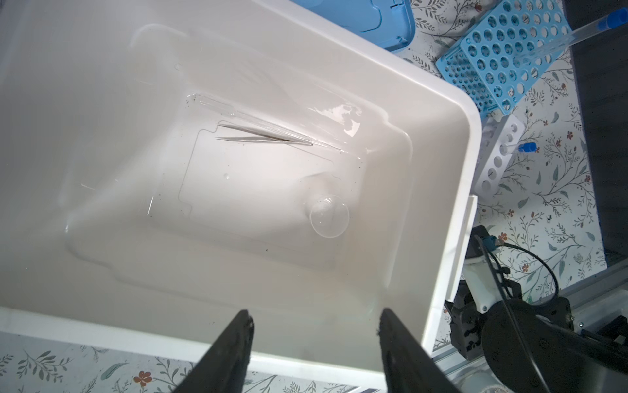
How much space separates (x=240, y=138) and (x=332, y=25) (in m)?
0.195

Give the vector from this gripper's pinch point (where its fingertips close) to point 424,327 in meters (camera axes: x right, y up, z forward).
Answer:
(0.091, -0.049, 0.086)

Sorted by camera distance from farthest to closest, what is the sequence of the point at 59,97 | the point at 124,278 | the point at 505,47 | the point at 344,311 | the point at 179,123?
the point at 505,47
the point at 179,123
the point at 344,311
the point at 124,278
the point at 59,97

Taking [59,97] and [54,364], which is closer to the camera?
[59,97]

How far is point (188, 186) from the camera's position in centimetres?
29.7

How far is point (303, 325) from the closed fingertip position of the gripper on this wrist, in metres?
0.122

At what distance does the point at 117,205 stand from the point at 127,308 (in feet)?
0.439

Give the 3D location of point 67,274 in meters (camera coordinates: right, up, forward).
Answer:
(-0.183, -0.054, 0.163)

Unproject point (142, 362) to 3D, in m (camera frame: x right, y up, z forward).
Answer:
(-0.222, -0.200, 0.284)

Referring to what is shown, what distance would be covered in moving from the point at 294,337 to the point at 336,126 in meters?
0.228

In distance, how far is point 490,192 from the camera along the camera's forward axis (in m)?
0.347

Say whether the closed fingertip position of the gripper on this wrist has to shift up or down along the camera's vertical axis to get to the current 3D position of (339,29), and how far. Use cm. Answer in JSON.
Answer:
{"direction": "up", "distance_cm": 16.7}

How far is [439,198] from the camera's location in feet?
0.664

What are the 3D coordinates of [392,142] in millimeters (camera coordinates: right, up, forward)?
(96, 62, 271)

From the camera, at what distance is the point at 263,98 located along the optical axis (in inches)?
10.93

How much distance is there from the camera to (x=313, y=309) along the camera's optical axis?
0.231 metres

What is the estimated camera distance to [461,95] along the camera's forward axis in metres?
0.187

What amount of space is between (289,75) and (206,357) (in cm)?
21.8

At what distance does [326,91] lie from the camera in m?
0.224

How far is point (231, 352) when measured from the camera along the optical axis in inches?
2.88

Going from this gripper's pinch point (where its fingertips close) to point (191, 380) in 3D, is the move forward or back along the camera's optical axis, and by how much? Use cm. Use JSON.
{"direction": "back", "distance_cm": 3.4}

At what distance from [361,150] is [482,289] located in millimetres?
230

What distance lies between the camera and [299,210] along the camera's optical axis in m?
0.330

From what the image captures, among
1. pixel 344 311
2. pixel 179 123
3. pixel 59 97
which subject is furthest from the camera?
pixel 179 123

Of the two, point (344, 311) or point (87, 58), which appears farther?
point (344, 311)

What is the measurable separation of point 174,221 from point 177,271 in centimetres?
9.9
